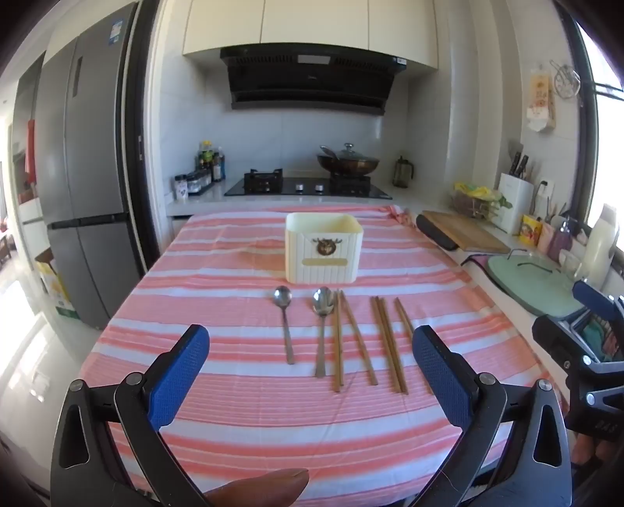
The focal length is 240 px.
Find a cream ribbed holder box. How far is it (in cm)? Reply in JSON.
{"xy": [323, 243], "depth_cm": 47.6}
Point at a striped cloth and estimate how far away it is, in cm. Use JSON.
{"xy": [254, 414], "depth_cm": 25.7}
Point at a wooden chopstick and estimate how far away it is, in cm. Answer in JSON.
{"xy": [347, 309], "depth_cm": 45.4}
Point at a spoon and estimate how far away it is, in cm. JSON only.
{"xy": [323, 296], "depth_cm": 45.9}
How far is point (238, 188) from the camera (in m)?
1.086
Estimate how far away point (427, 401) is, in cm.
26.8
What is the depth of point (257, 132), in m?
1.273
